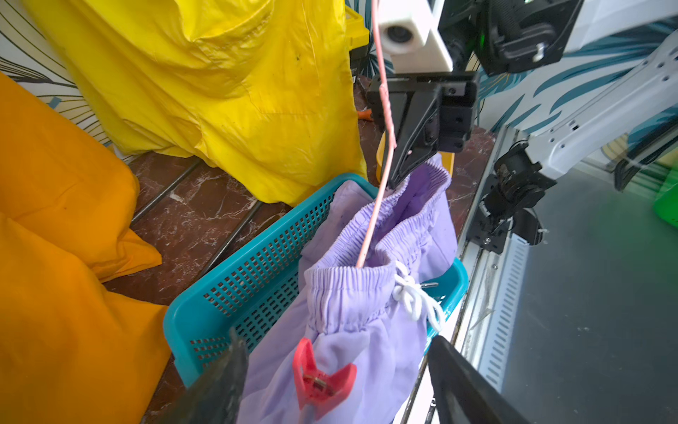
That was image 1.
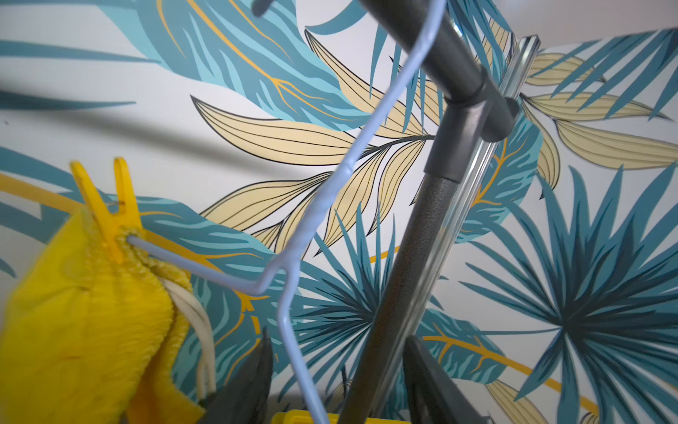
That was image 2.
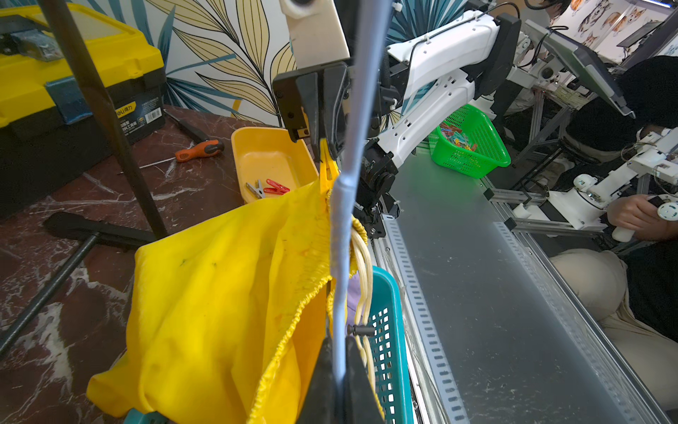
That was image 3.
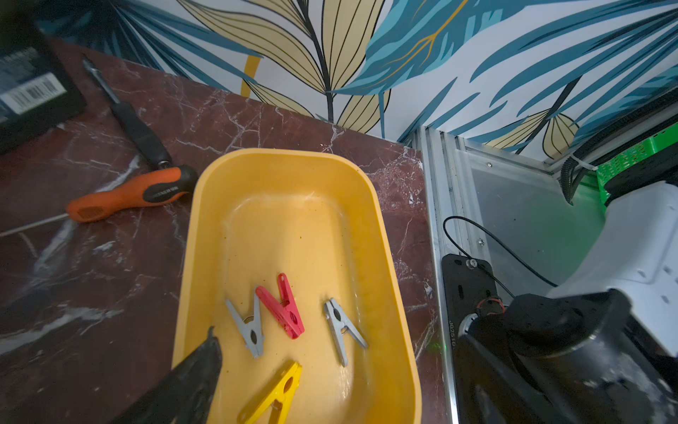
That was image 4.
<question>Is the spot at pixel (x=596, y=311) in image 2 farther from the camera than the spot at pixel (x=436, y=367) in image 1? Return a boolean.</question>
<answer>True</answer>
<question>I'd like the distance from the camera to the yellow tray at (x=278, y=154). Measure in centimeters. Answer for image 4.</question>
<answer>About 23.3 centimetres</answer>
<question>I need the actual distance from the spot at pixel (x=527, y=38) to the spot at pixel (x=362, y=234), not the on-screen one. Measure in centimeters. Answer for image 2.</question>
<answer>About 54.0 centimetres</answer>
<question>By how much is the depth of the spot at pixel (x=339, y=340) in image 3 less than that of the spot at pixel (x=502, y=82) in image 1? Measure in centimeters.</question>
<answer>55.3 centimetres</answer>
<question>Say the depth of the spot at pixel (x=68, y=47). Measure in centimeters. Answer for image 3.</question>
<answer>About 18.4 centimetres</answer>
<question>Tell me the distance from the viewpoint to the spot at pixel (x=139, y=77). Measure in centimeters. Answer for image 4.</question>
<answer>About 30.2 centimetres</answer>
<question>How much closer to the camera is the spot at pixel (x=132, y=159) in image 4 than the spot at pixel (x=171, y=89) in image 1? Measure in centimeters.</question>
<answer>11.5 centimetres</answer>
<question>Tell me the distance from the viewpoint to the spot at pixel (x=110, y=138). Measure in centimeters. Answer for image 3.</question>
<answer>About 23.8 centimetres</answer>
